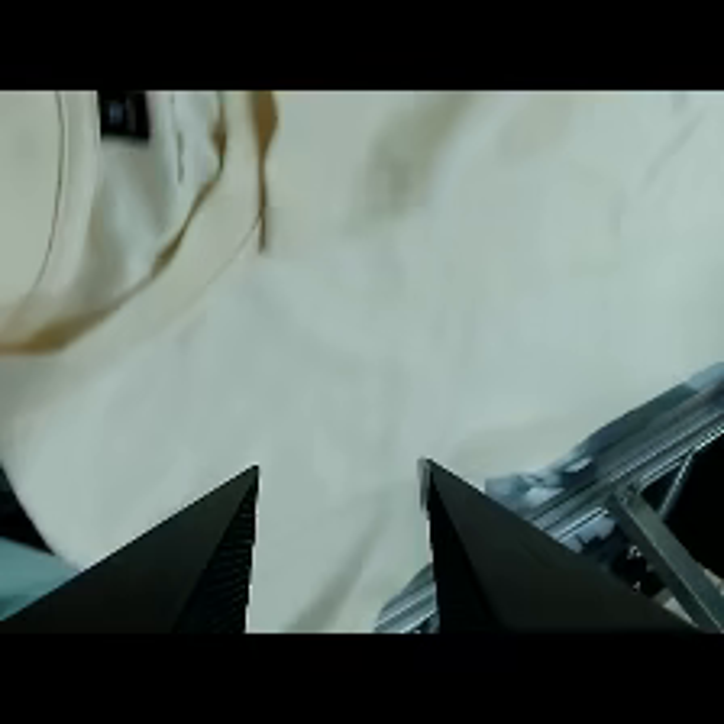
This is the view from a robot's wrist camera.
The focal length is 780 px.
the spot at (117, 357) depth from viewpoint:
30.4 centimeters.
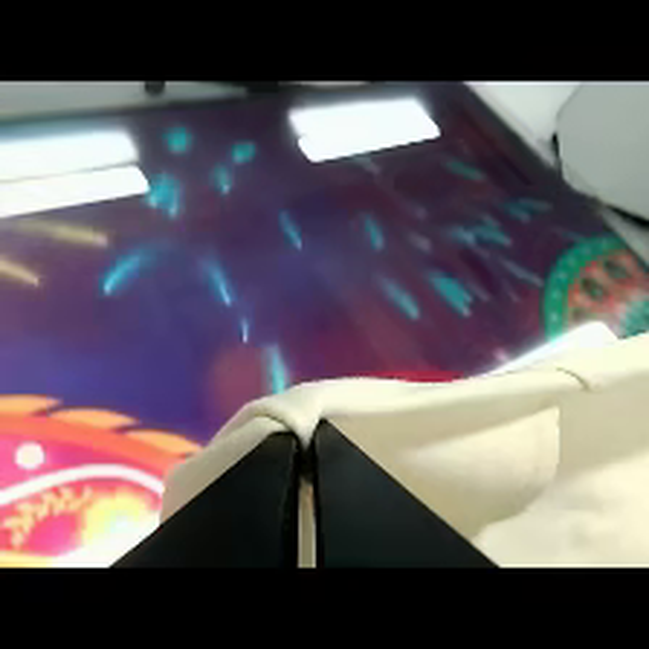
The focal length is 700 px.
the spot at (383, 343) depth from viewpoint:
89.0 centimeters.
